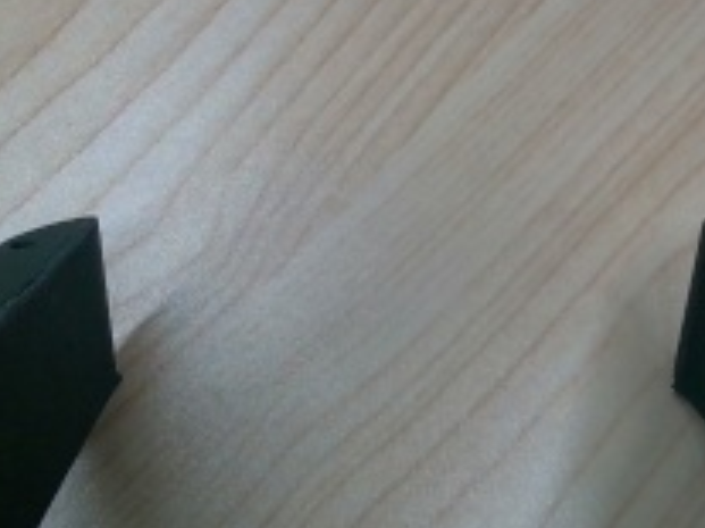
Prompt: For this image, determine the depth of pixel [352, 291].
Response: 11.3 centimeters

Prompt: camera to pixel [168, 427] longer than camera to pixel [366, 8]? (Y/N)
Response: N

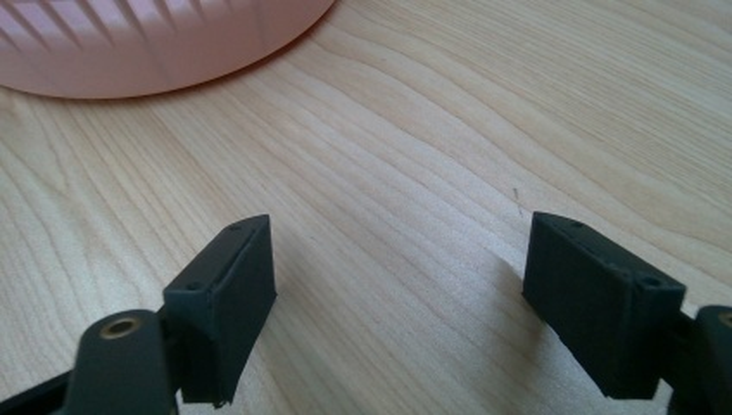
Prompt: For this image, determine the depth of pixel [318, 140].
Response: 13.3 centimeters

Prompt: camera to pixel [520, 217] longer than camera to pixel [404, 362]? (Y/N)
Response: Y

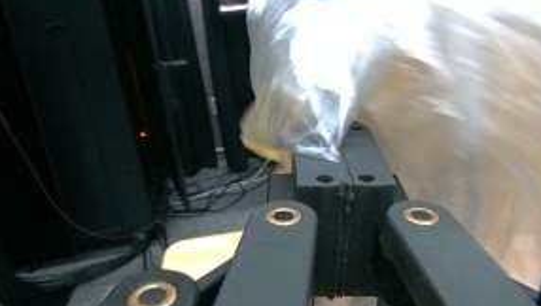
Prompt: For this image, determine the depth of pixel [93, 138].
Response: 143.3 centimeters

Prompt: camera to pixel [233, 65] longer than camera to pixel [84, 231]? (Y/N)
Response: Y

